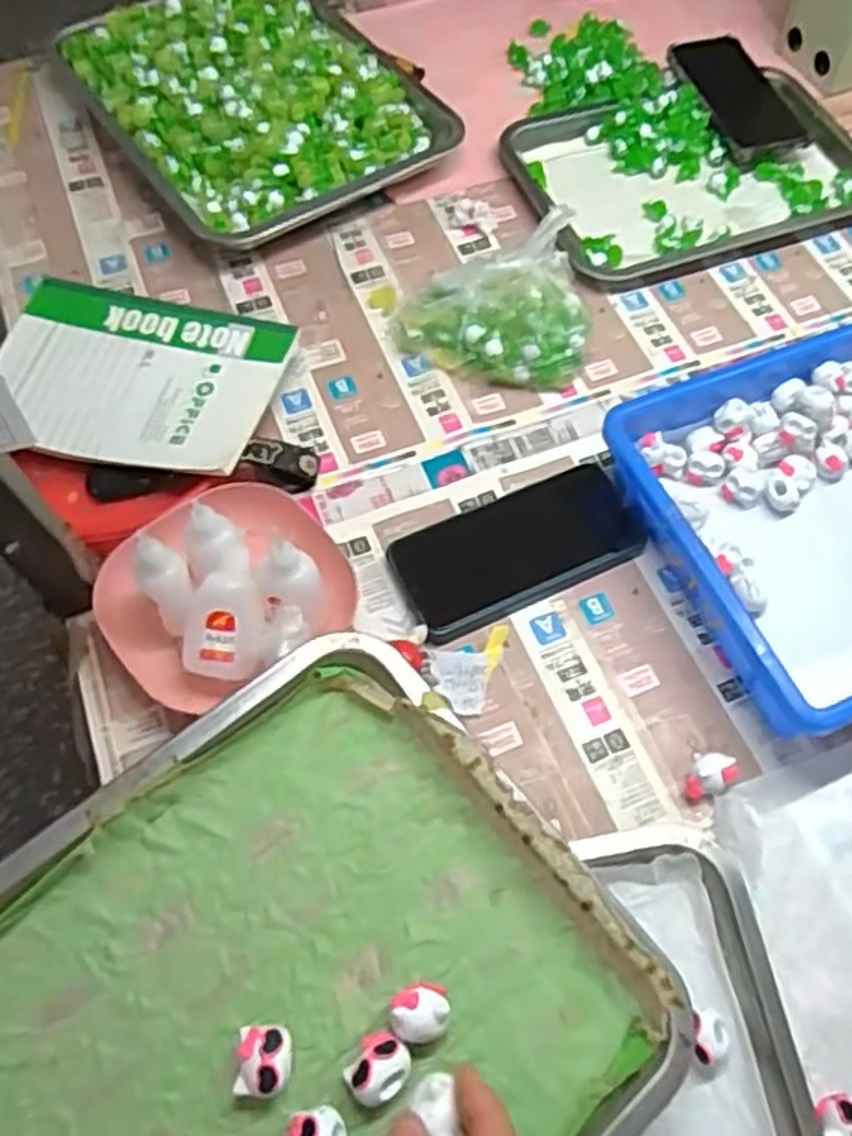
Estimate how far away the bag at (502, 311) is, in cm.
66.5
